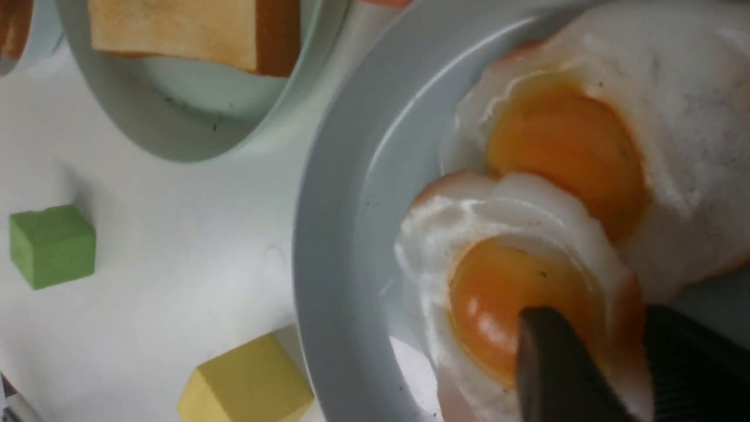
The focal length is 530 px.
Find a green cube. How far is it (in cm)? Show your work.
Position in the image: (53, 236)
Edges: (11, 254), (94, 239)
Apparent size = √((94 − 11)² + (254 − 239)²) = 84 px
Real size ≈ 5.1 cm
Depth = focal length × real size ÷ apparent size = 530 × 5.1 ÷ 84 = 32.2 cm
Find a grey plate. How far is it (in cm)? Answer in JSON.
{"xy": [373, 156], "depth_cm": 16.0}
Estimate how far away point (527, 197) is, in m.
0.113
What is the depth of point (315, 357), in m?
0.177
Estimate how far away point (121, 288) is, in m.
0.323
